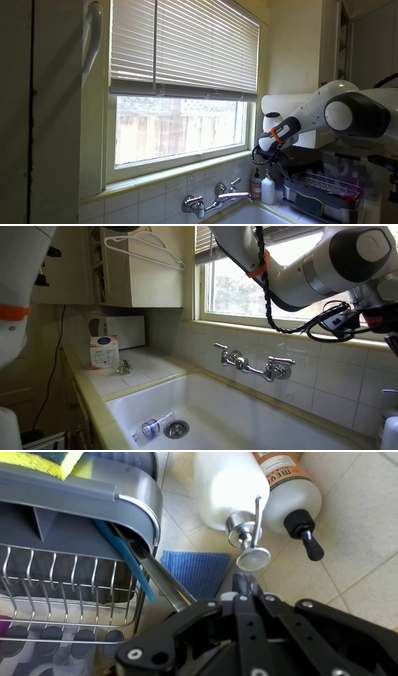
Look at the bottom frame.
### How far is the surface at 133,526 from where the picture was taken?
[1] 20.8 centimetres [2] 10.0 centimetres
1

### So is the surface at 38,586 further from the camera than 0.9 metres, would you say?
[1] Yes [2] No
2

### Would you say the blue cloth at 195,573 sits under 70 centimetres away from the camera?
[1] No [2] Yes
2

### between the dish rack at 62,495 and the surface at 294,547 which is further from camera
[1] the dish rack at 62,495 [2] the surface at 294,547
2

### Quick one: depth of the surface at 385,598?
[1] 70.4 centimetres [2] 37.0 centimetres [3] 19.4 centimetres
3

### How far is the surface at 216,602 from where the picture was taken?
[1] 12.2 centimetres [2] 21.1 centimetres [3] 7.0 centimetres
1

